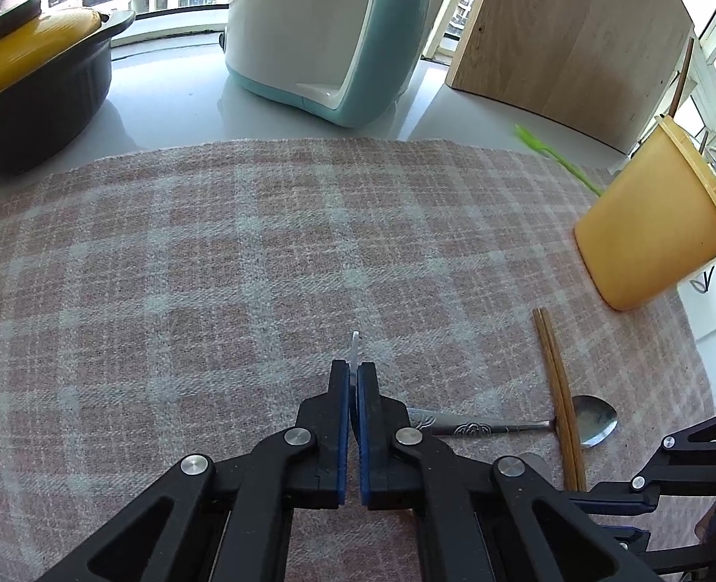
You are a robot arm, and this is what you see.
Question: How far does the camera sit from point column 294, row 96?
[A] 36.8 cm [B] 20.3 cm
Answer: [B]

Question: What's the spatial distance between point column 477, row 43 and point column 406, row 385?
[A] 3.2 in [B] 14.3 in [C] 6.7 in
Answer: [B]

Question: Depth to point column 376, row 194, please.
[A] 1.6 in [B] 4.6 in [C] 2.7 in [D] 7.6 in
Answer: [D]

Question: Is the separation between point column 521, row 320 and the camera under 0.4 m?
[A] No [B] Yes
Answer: [B]

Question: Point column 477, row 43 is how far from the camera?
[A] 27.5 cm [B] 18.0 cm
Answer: [A]

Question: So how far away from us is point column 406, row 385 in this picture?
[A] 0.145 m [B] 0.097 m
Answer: [A]

